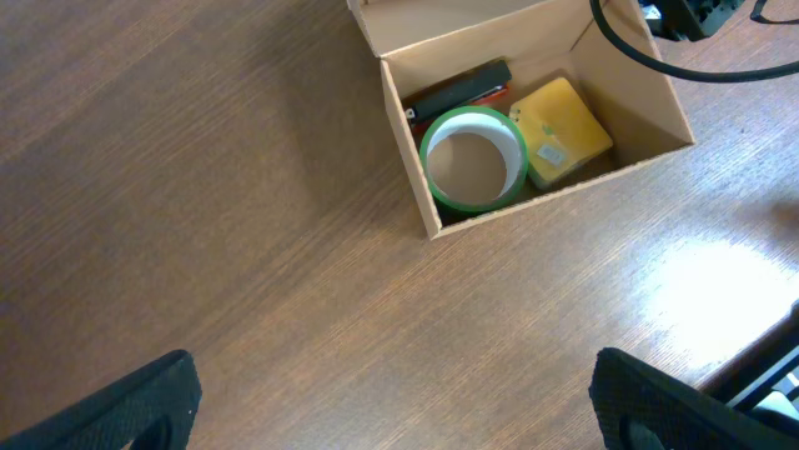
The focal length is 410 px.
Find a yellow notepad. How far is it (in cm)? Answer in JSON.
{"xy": [567, 138], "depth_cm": 36.2}
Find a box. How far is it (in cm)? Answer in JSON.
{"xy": [433, 38], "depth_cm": 29.4}
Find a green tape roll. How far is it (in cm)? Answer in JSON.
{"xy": [478, 120], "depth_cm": 35.2}
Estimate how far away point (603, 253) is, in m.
0.383
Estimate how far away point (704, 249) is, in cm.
38.1
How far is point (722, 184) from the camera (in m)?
0.384
